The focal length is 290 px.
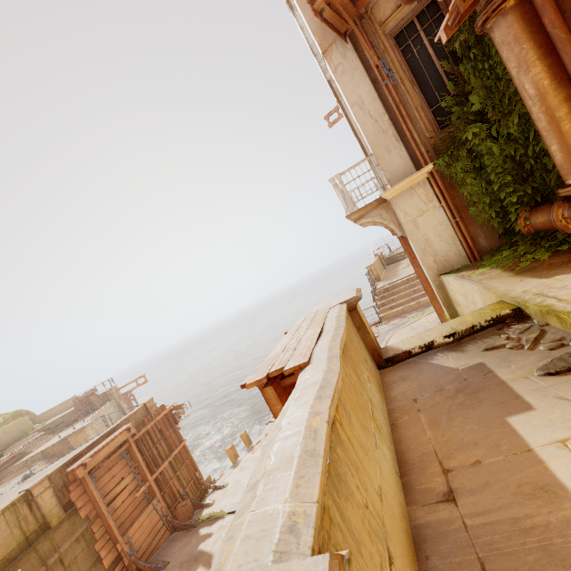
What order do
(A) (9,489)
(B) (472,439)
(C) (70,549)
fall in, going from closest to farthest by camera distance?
(B) (472,439) → (C) (70,549) → (A) (9,489)

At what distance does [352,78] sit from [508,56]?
12.2 ft

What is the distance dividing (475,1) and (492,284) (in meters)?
4.18

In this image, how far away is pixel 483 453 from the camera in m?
2.08

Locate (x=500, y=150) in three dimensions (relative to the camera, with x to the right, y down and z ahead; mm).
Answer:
(4134, -2604, 5500)

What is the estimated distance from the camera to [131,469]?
466 inches

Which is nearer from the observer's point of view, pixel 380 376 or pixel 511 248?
pixel 380 376

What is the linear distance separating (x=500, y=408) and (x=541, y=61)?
4.70 m

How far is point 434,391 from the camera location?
10.1ft

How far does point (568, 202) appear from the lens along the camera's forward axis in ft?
14.8

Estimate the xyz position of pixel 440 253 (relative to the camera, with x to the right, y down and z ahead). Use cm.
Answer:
(378, -77, 698)

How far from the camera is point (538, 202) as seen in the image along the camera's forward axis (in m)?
5.36

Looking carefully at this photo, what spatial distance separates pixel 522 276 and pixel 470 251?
7.99 feet

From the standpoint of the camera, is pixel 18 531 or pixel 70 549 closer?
pixel 18 531

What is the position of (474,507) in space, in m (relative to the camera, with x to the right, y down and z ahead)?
(1.17, 1.37, 1.76)

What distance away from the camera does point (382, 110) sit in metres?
6.87

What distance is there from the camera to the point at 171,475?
531 inches

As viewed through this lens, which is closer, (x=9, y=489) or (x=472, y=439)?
(x=472, y=439)

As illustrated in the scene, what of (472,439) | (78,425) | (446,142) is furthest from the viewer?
(78,425)

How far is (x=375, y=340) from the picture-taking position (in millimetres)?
4406

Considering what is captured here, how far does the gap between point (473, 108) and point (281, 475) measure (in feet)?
23.4

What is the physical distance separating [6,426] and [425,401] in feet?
119

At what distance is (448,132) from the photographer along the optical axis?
635 centimetres
